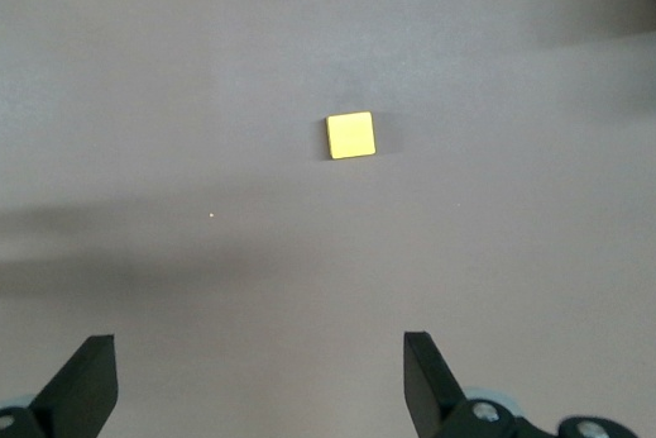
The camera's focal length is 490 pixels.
Give the horizontal offset in the image from the fingertips to the yellow block at x=349, y=131. (in cm) Leave out the unit. Use signs: + is right.
Answer:
8.1
How far above or below the gripper's pointing line does the yellow block at x=349, y=131 sit in the in-hand camera in cm? Leave out the unit. Positive means up.
Answer:
5.0
